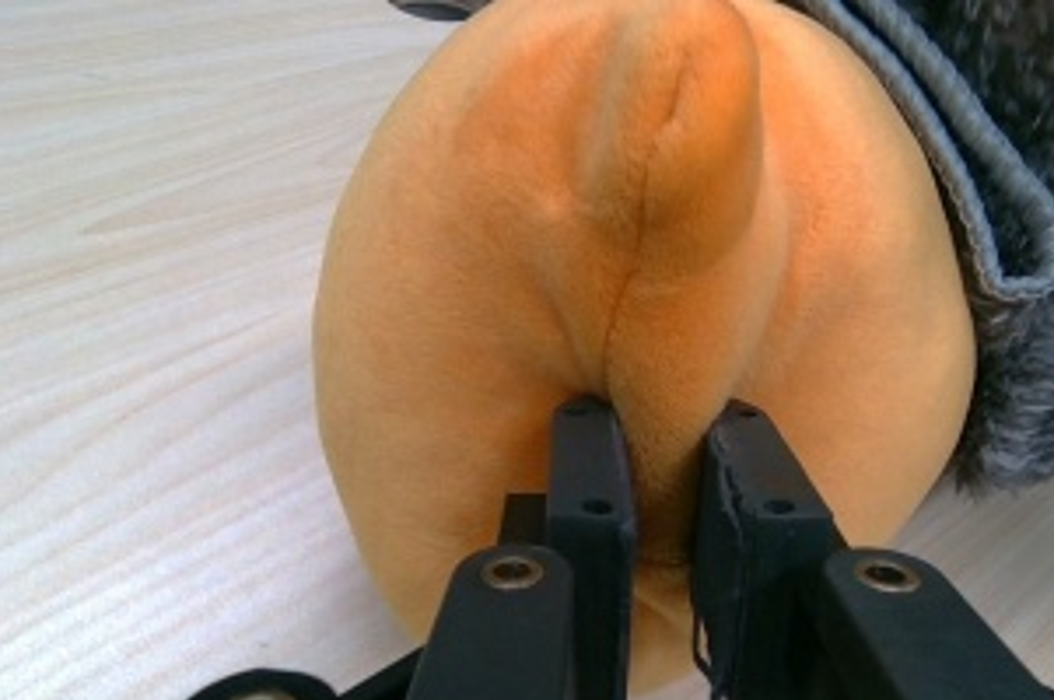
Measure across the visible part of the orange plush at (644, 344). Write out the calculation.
Real size ≈ 10.0 cm
Opposite edges: (316, 344), (971, 344)
Apparent size = 971 - 316 = 655 px
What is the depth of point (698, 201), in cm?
8.8
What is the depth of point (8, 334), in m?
0.193
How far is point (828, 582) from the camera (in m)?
0.070
